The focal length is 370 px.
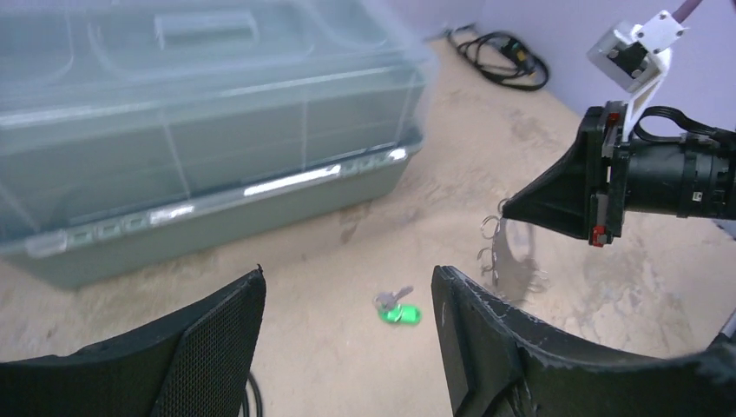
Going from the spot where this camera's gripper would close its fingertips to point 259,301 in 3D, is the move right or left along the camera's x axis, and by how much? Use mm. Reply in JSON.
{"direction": "left", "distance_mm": 32}

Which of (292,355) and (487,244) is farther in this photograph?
(487,244)

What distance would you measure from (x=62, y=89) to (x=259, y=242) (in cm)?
24.3

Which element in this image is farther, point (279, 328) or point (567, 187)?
point (279, 328)

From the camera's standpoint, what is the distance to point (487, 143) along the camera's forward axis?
0.639 meters

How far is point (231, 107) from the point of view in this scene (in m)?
0.295

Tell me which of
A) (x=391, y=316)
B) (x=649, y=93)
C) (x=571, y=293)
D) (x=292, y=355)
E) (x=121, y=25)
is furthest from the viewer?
(x=571, y=293)

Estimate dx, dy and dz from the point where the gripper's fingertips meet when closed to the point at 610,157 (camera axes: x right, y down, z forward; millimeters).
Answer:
(177, -63, 116)

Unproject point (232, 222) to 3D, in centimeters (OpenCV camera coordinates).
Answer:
(-15.0, 1.2, 39.5)

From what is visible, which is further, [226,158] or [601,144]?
[226,158]

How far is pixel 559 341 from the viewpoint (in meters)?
0.079

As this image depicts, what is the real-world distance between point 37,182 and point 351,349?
0.304m

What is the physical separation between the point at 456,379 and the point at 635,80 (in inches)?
9.50

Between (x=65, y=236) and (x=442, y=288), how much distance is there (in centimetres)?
31.2

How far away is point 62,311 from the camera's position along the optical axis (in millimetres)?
364

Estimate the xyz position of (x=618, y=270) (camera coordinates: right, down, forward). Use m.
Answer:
(0.350, 0.084, 0.528)

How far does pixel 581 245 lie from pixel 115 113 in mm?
575

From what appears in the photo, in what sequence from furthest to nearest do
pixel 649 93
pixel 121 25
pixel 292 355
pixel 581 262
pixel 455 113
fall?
pixel 455 113, pixel 581 262, pixel 292 355, pixel 121 25, pixel 649 93

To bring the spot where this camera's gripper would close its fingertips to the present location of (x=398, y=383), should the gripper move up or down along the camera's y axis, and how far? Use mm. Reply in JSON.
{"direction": "down", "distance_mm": 154}

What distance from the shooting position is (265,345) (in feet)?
1.253

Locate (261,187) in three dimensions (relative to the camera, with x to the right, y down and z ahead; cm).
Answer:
(-10.7, -2.3, 35.7)

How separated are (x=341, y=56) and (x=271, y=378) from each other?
12.30 inches

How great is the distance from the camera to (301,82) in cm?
31.2

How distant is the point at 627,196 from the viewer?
0.894 ft

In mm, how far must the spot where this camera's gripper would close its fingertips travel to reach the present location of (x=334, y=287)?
295

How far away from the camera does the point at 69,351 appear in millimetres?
345

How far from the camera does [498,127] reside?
2.205ft
